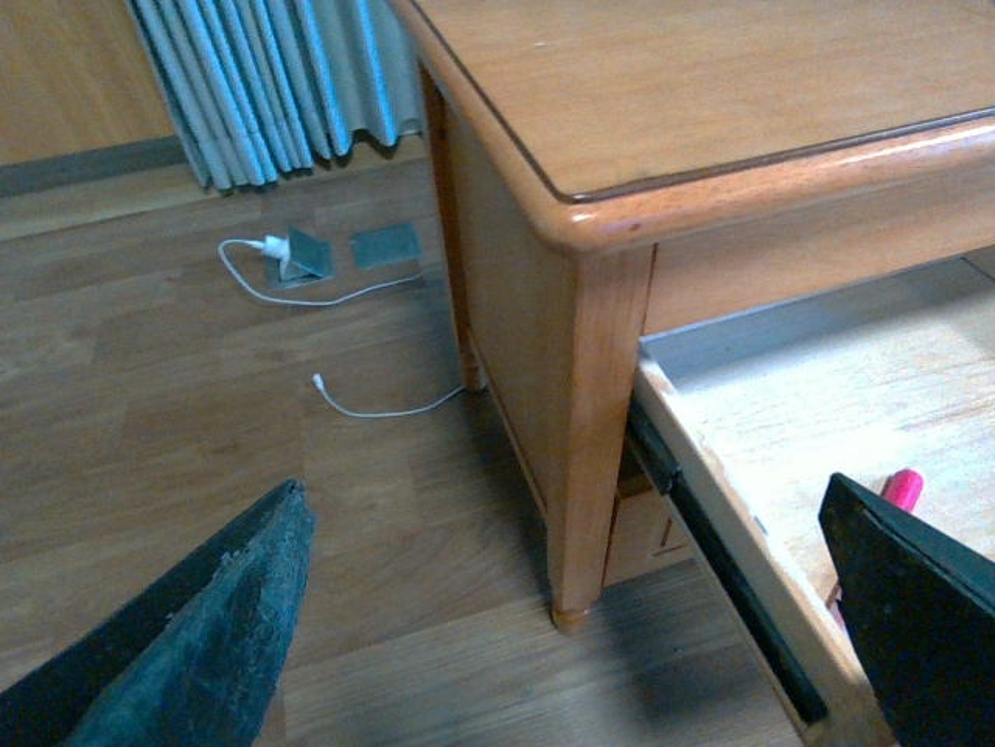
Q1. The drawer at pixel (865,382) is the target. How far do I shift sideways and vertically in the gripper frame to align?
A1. 25.0cm to the right and 14.7cm down

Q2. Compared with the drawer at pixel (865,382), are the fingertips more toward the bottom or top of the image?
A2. bottom

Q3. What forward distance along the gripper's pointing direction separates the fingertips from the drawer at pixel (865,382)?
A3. about 29.7cm

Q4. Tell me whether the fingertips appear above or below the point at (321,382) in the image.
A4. below

